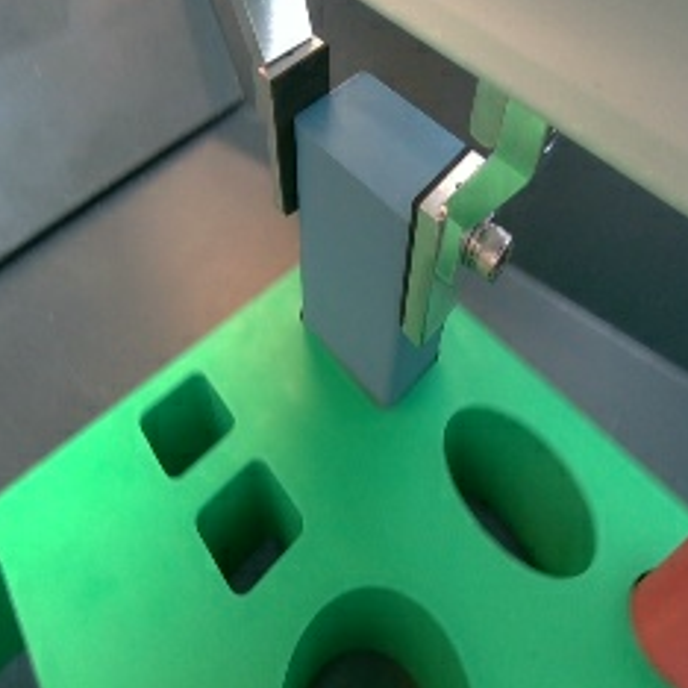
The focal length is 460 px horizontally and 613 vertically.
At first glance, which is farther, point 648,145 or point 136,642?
point 136,642

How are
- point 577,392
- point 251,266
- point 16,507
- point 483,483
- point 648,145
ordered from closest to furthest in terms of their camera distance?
point 648,145 < point 16,507 < point 483,483 < point 577,392 < point 251,266

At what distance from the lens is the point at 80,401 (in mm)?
226

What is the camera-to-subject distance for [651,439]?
0.231m

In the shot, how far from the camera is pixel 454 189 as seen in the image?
4.61 inches

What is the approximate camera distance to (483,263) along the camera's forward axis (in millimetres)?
110

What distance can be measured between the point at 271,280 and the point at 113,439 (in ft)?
0.433

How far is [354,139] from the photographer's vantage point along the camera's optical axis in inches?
5.07

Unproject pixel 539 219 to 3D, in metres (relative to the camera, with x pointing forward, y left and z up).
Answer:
(0.269, -0.115, 0.055)

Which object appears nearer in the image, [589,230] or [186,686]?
[186,686]

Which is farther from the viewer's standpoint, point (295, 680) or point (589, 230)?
point (589, 230)

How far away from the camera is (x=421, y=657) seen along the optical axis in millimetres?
155

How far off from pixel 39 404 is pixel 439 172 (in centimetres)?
21.1

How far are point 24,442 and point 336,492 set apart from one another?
0.523ft

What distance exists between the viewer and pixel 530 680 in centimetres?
12.8

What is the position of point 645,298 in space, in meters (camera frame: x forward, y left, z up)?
(0.250, -0.164, 0.019)

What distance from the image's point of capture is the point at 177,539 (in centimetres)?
14.3

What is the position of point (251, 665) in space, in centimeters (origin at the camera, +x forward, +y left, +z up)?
(12.7, 2.6, -6.7)

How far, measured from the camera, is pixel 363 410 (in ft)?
0.562

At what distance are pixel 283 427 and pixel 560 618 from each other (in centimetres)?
9.9

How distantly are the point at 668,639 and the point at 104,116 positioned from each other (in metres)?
0.355

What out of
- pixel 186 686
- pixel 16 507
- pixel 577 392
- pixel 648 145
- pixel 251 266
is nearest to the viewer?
pixel 648 145

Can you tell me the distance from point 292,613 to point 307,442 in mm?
44
